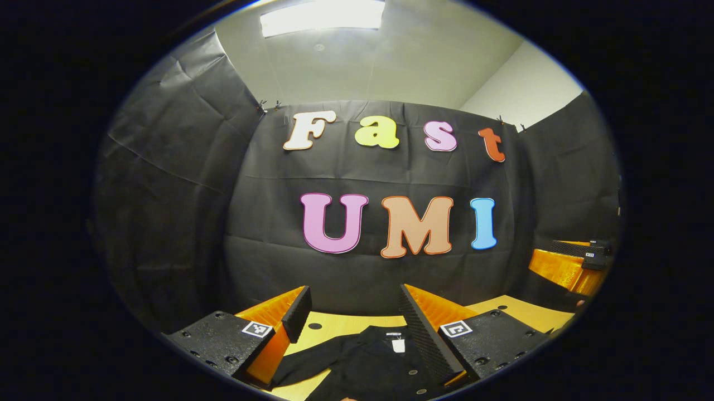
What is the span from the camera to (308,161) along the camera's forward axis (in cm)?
88.0

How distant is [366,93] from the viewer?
1985 millimetres

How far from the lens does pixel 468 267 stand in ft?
2.175

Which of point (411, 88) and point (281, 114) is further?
point (411, 88)

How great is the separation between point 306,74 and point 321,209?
214.8cm

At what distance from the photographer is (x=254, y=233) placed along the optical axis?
0.777m

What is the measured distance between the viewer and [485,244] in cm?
67.2

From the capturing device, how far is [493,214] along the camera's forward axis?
0.698 meters

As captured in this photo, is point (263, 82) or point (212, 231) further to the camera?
point (263, 82)

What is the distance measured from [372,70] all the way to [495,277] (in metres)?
2.484

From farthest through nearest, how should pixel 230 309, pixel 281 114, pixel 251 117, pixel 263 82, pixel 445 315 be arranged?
1. pixel 263 82
2. pixel 281 114
3. pixel 251 117
4. pixel 230 309
5. pixel 445 315

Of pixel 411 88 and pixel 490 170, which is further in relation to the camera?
pixel 411 88

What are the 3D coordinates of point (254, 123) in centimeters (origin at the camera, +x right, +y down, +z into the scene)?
(-68.7, -60.8, 93.2)

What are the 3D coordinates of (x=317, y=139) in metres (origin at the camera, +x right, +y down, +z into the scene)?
(-0.221, -0.402, 0.913)

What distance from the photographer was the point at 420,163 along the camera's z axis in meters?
0.813

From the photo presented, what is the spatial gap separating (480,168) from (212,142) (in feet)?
4.461

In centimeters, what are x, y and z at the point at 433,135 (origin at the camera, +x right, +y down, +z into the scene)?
(42.3, -42.0, 84.2)

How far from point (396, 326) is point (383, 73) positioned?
257.6 cm

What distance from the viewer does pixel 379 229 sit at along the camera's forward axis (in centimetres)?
75.5

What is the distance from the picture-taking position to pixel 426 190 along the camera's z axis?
0.775 m

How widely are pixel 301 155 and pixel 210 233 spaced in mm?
668

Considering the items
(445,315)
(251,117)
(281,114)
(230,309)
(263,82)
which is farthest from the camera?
(263,82)

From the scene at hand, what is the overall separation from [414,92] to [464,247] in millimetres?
2204
